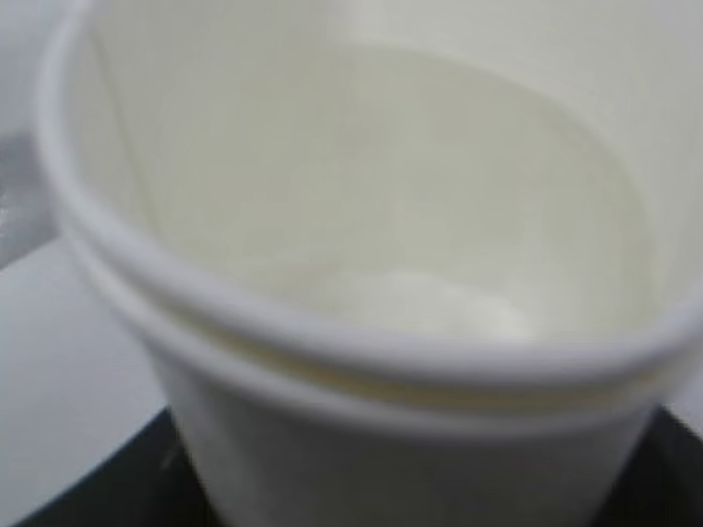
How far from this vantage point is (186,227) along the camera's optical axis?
10.9cm

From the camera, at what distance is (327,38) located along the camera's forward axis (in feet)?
0.374

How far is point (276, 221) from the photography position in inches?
4.96

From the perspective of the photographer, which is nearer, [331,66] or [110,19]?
[110,19]

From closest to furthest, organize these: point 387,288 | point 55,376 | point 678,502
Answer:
1. point 678,502
2. point 387,288
3. point 55,376

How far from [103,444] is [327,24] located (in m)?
0.099

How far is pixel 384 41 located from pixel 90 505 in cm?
7.4

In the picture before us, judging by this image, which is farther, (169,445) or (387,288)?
(387,288)

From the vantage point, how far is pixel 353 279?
0.141 meters

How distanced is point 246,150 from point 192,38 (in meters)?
0.020

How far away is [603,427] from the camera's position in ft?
0.321

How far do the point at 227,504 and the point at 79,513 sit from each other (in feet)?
0.060

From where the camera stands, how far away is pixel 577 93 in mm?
106

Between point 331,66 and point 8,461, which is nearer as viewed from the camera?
point 331,66

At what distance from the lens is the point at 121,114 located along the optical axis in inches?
3.61

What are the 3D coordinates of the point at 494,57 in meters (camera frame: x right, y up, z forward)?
(0.021, 0.030, 0.111)

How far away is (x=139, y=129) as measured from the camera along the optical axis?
96 millimetres

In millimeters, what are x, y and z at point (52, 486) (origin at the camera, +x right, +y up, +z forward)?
(-57, -43, 156)

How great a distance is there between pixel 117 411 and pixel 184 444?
0.267ft

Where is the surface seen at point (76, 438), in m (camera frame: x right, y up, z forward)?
(-0.056, -0.036, 0.165)

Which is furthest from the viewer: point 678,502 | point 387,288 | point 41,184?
point 41,184

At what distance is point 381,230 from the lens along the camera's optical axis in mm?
137

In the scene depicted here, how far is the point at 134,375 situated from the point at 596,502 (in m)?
0.111
